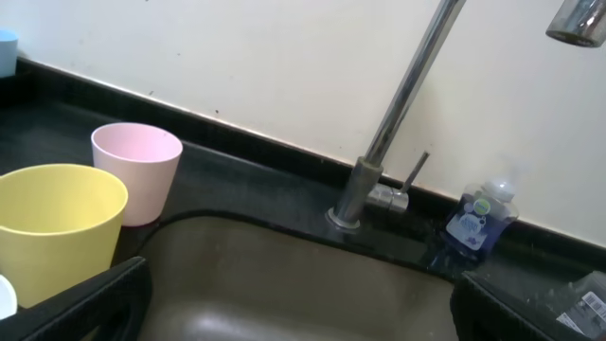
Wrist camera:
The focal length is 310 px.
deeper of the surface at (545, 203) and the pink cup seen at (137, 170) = the surface at (545, 203)
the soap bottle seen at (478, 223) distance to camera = 442 millimeters
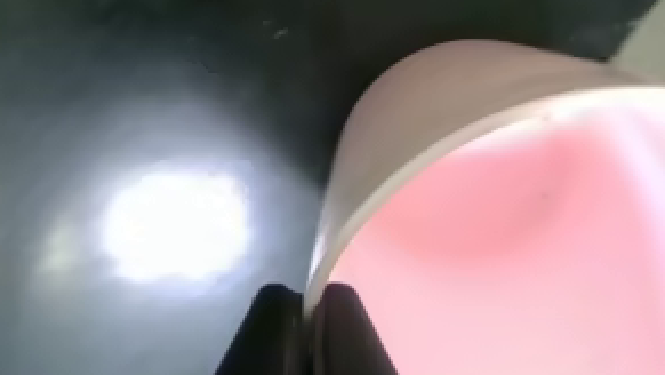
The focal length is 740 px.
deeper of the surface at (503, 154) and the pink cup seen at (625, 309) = the surface at (503, 154)
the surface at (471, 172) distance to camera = 168 millimeters
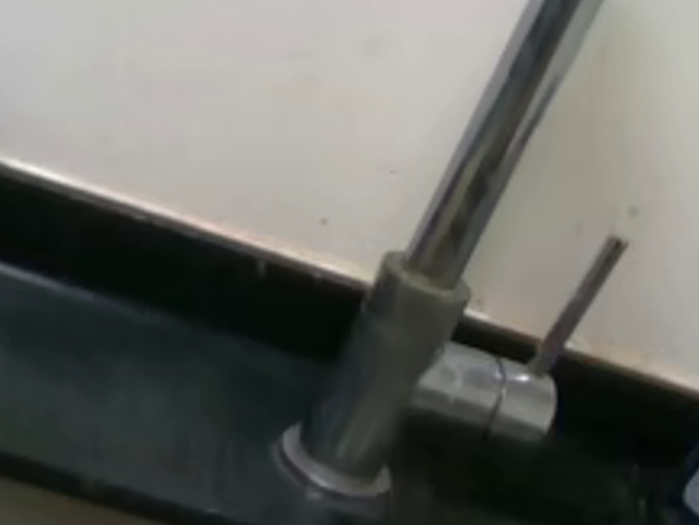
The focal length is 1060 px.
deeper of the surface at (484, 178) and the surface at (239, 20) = the surface at (239, 20)
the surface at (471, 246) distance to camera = 403 millimeters
